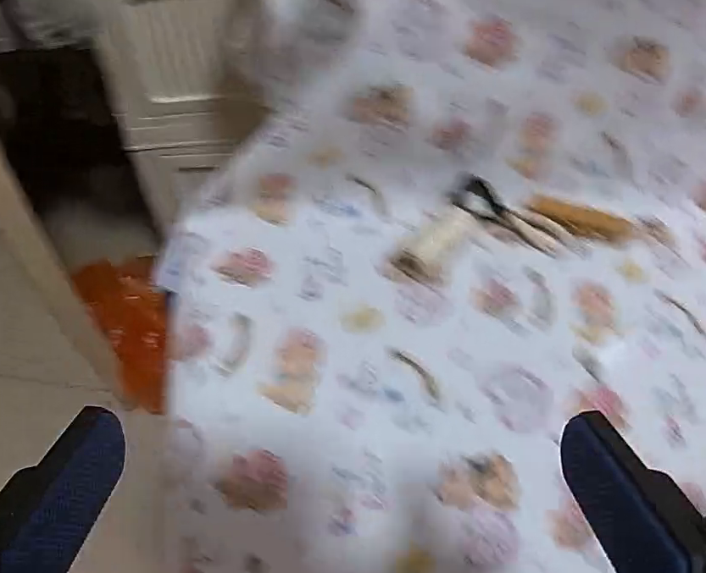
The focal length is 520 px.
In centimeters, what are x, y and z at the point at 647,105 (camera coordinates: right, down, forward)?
(18.8, -11.2, 27.8)

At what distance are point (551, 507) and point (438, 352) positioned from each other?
0.10 metres

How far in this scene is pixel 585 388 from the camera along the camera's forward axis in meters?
0.24

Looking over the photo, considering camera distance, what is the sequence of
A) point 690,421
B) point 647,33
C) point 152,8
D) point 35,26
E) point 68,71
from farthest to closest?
point 68,71
point 152,8
point 35,26
point 647,33
point 690,421

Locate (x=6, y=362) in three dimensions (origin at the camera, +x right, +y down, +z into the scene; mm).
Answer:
(-602, 141, 757)

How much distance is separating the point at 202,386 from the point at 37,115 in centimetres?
106.9

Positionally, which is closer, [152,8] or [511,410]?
[511,410]

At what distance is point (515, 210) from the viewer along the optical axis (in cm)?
31.3

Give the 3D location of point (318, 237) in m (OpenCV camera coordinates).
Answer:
(-0.021, -0.030, 0.317)

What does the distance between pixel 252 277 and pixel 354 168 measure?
0.09 meters

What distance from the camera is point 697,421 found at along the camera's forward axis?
0.22 meters

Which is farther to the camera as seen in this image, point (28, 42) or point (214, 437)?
point (28, 42)

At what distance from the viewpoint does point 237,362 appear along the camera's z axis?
259mm

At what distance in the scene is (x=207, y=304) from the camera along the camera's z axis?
0.28 meters

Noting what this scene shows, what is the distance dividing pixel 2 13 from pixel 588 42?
58.8 centimetres

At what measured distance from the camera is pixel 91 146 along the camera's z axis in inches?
41.38

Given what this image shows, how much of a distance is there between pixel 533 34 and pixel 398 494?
0.807ft

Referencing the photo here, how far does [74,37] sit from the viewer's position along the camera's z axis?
435 millimetres

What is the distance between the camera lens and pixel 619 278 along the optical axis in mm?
285

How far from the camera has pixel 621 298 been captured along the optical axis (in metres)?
0.28

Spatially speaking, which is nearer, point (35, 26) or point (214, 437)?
point (214, 437)

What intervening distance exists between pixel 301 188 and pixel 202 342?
113mm

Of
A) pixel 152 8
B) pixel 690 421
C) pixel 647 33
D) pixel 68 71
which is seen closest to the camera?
pixel 690 421
